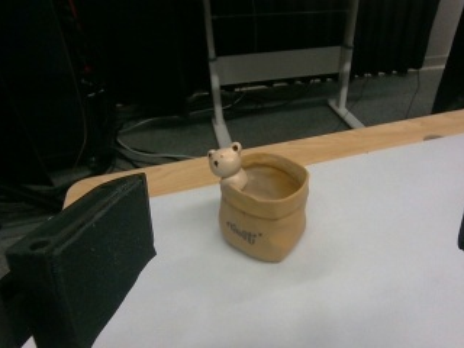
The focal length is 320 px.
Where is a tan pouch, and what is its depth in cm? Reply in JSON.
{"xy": [263, 209], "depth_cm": 25.5}
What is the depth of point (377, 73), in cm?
240.2
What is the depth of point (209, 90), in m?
1.97
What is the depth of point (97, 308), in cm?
6.7
